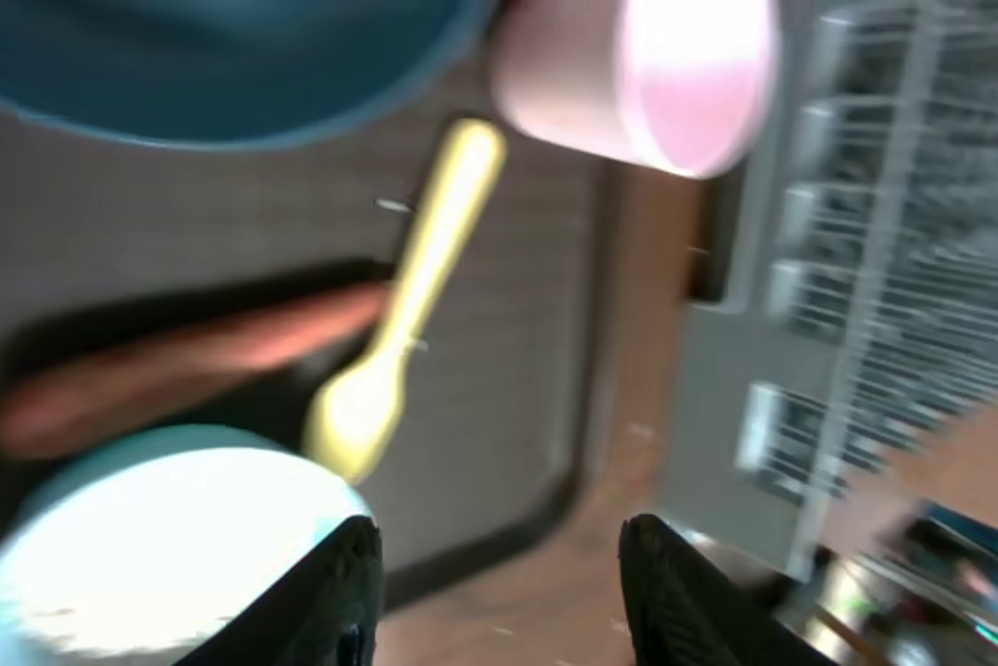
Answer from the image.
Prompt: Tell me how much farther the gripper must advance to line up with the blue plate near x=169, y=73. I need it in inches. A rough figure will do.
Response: Roughly 5 in ahead of the tips.

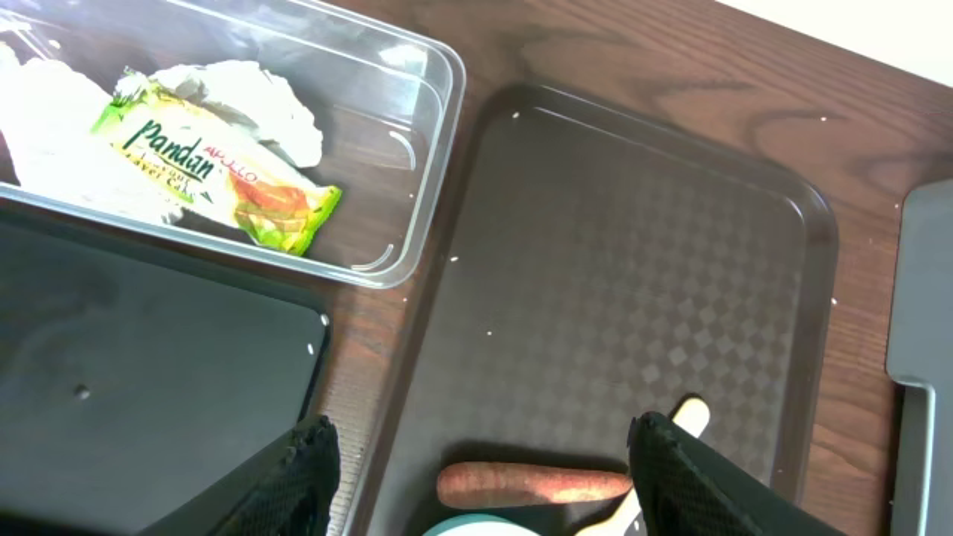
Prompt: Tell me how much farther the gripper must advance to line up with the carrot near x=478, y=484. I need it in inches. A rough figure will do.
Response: Roughly 5 in ahead of the tips.

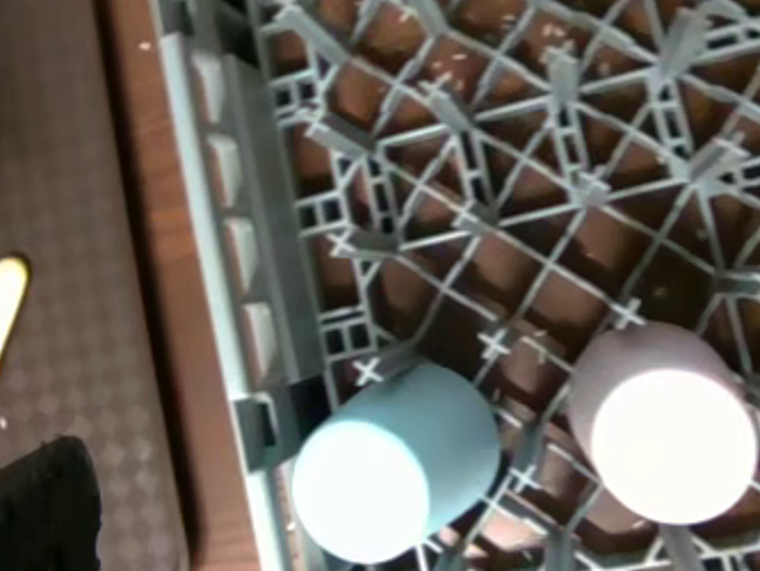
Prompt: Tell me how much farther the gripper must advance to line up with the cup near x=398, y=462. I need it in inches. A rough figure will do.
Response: Roughly 6 in ahead of the tips.

